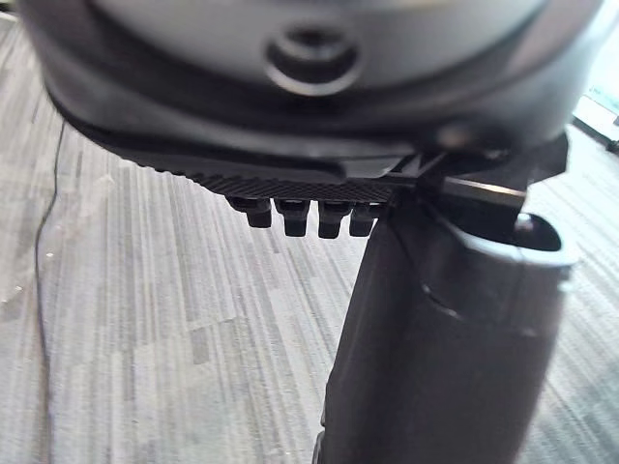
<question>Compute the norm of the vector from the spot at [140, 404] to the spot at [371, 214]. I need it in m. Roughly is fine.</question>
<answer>Approximately 0.64 m</answer>
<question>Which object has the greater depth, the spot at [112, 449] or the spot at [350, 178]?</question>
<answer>The spot at [112, 449]</answer>
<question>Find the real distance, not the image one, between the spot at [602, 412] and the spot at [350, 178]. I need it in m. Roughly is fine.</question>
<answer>Approximately 1.09 m</answer>
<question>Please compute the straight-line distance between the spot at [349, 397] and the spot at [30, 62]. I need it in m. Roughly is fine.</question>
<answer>Approximately 1.61 m</answer>
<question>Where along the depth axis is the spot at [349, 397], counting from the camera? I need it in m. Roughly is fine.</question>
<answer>Approximately 0.07 m</answer>
